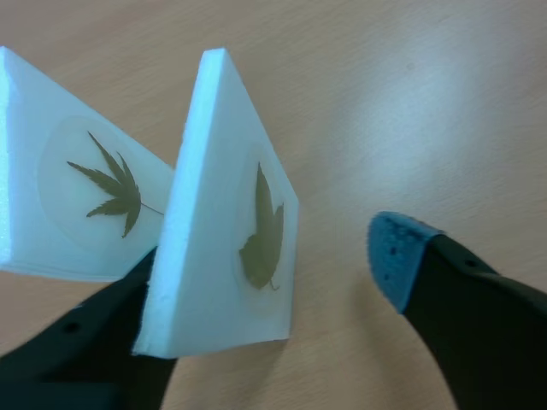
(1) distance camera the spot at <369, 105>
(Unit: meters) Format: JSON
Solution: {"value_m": 0.16}
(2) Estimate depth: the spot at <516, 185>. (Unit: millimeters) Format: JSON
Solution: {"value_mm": 140}
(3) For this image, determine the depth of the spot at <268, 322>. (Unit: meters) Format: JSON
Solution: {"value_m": 0.11}
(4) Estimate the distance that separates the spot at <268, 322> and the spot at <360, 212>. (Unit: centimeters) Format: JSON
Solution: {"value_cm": 6}
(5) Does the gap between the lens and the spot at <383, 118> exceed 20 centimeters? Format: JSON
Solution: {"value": false}
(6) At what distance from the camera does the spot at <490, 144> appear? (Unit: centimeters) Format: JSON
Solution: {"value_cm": 15}
